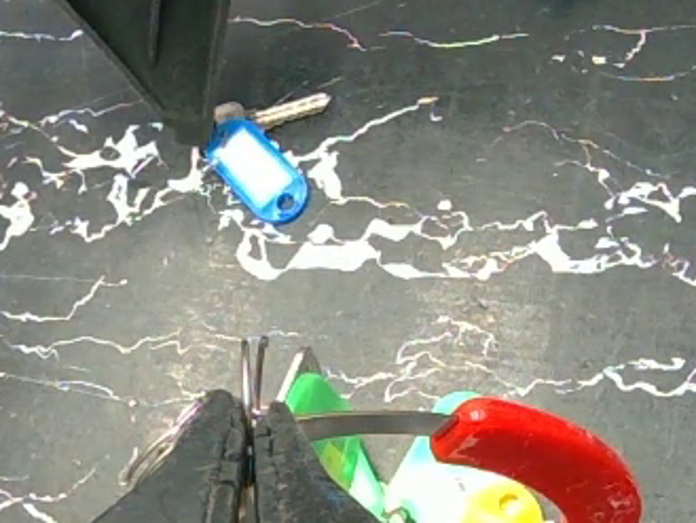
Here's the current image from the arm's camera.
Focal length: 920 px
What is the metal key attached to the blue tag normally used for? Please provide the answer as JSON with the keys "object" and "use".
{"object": "key", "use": "opening and closing a lock"}
What depth would a depth sensor at the camera report for the loose blue key located at (x=257, y=174)?
Approx. 32.6 centimetres.
The spot at (x=265, y=274) farther than the spot at (x=658, y=481) by?
Approx. 5.8 centimetres.
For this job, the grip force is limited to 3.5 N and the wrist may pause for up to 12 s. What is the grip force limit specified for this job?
3.5 N
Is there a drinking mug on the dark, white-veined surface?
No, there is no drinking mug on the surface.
Find the distance between the spot at (x=271, y=500) and the camera.
Approx. 9.7 centimetres.
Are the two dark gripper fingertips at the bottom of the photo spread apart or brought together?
Brought together
